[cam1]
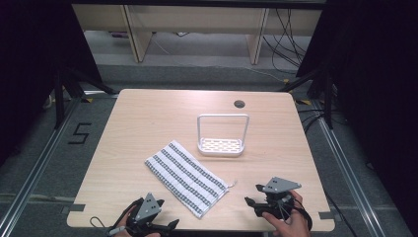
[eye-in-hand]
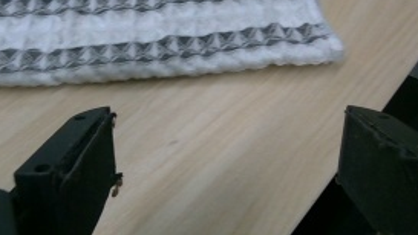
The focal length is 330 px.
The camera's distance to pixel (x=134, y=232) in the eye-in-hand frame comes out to 0.119 m.
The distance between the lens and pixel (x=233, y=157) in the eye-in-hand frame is 0.135 m.
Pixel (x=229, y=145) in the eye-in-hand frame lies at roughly 0.138 m from the camera.
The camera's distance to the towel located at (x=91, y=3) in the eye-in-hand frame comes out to 0.164 m.
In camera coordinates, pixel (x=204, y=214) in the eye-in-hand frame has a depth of 0.124 m.
